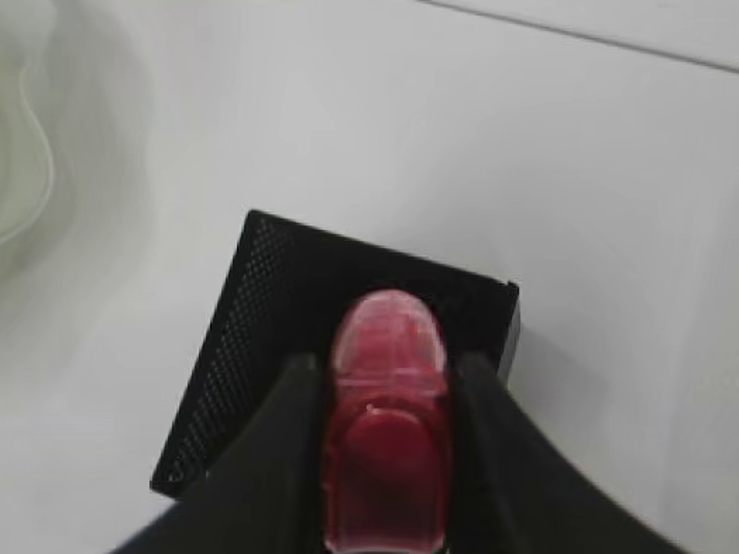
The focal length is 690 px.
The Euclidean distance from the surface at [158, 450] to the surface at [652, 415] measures 7.6 inches.
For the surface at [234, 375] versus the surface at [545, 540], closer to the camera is the surface at [545, 540].
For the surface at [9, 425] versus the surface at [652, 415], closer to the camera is the surface at [652, 415].
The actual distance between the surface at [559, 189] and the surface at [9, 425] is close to 9.9 inches.
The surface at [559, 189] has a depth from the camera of 10.5 inches.
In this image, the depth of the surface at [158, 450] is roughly 11.5 inches.
